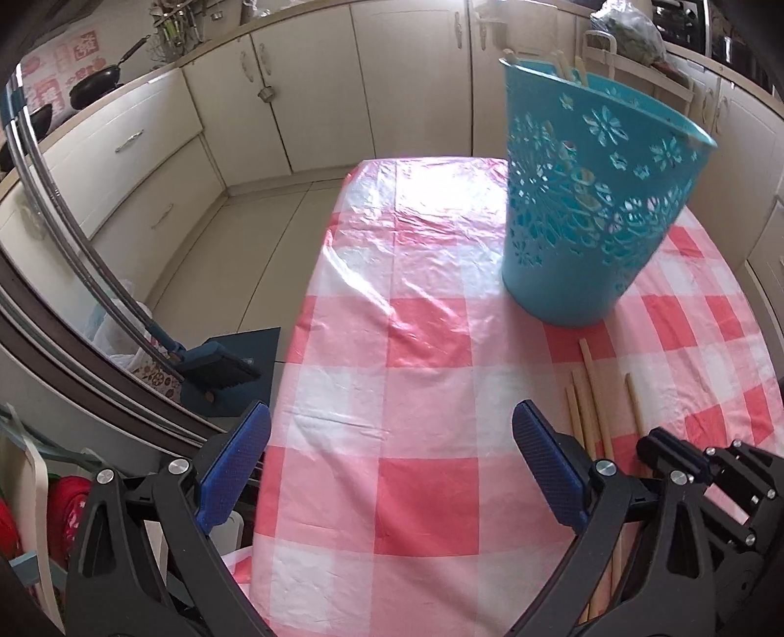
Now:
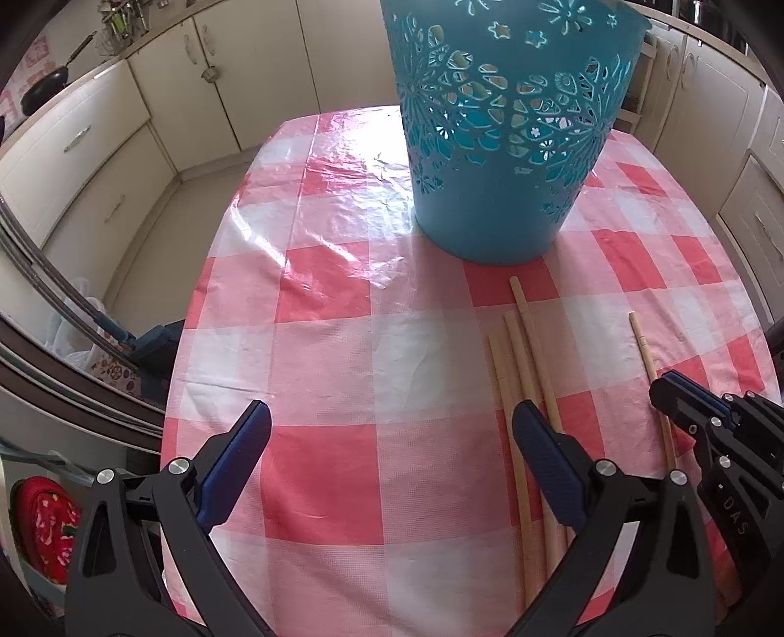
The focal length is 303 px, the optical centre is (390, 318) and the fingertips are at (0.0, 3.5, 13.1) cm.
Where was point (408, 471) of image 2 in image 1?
[501, 494]
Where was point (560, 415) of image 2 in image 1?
[613, 451]
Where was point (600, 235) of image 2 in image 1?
[647, 300]
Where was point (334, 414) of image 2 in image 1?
[443, 449]
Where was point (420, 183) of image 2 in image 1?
[518, 255]
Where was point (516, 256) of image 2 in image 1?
[585, 320]
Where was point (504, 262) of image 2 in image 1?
[574, 324]
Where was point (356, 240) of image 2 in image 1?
[454, 296]
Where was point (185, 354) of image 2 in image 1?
[291, 387]
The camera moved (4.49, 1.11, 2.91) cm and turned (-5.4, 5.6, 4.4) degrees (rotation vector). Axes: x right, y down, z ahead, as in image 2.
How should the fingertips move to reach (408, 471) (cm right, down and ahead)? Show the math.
In image 1: (501, 494)
Lens distortion: too large to triangulate
Estimated depth ≈ 11.9 cm
Right of the camera ≈ 0.8 cm
Down from the camera ≈ 6.6 cm
Offset = (right, down, depth) - fingertips = (0.8, 6.6, 11.9) - (0.0, 3.5, 13.1) = (0.8, 3.1, -1.2) cm
Would closing now pinch that exact spot? no
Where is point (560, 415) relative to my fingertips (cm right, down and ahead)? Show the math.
In image 1: (613, 451)
Lens distortion: too large to triangulate
Estimated depth ≈ 12.5 cm
Right of the camera ≈ 8.3 cm
Down from the camera ≈ 4.7 cm
Offset = (right, down, depth) - fingertips = (8.3, 4.7, 12.5) - (0.0, 3.5, 13.1) = (8.3, 1.2, -0.6) cm
Would closing now pinch that exact spot? no
